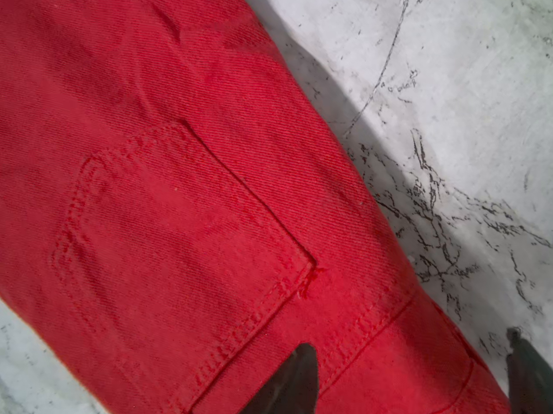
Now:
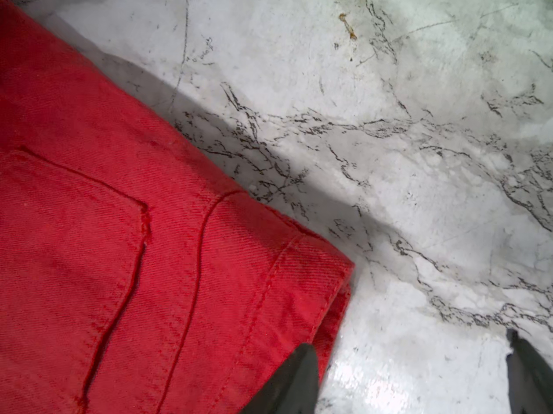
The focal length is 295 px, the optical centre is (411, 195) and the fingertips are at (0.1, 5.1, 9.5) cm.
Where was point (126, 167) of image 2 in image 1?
[305, 210]
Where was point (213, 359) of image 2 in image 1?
out of view
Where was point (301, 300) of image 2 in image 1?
out of view
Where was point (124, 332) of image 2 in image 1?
[246, 366]
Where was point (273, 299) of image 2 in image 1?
out of view
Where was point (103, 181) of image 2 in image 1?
[270, 207]
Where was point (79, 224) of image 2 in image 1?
[225, 234]
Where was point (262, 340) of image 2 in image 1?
out of view
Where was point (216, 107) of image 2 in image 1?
[399, 154]
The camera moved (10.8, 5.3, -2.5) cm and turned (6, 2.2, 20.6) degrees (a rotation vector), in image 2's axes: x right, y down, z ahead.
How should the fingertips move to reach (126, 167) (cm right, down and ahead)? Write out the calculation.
Same point in image 1: (305, 210)
Lens distortion: small
Corrected for the turn = (305, 210) rotated by (-6, -2.2, -20.6) degrees = (308, 281)
Disparity in x = 308 − 126 = 182 px
Pixels from centre = 308 − 411 = -103 px
Depth = (focal length × move right − pixels from centre × move ahead) ÷ disparity = (295 × 10.8 − (-103) × (-2.5)) ÷ 182 = (3186 − 257.5) ÷ 182 = 2928.5 ÷ 182 = 16.1 cm
Right of the camera = (x − centre x) × depth ÷ focal length = (126 − 411) × 16.1 ÷ 295 = -15.6 cm
Down from the camera = (y − centre y) × depth ÷ focal length = (167 − 195) × 16.1 ÷ 295 = -1.5 cm
Offset = (right, down, depth) − fingertips = (-15.6, -1.5, 16.1) − (0.1, 5.1, 9.5) = (-15.7, -6.6, 6.6) cm
Between the fingers? no
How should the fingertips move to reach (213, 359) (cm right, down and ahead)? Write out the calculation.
Same point in image 1: out of view, so can't triangulate
Estimated depth ≈ 16.0 cm
Right of the camera ≈ -10.7 cm
Down from the camera ≈ 8.4 cm
Offset = (right, down, depth) − fingertips = (-10.7, 8.4, 16.0) − (0.1, 5.1, 9.5) = (-10.8, 3.3, 6.5) cm
Between the fingers? no
